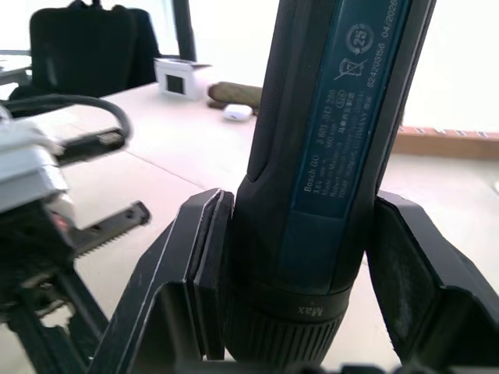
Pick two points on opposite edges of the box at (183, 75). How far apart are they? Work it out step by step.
Actual size ~ 7.4 cm
Edges: (179, 97), (186, 61)
Size in pixels = sqrt((186 - 179)**2 + (97 - 61)**2) = 37 px
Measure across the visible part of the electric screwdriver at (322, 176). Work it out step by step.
Actual size ~ 3.2 cm
Edges: (250, 156), (377, 191)
Size in pixels = sqrt((377 - 250)**2 + (191 - 156)**2) = 132 px
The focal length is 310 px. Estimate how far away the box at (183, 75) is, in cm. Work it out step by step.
Depth = focal length * actual size / size in pixels = 310 * 7.4 / 37 = 62.0 cm
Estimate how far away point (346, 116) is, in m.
0.07
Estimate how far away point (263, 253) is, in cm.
7.6
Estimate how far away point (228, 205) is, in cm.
8.1
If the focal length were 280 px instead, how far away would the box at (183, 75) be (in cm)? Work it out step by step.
Depth = focal length * actual size / size in pixels = 280 * 7.4 / 37 = 56.0 cm
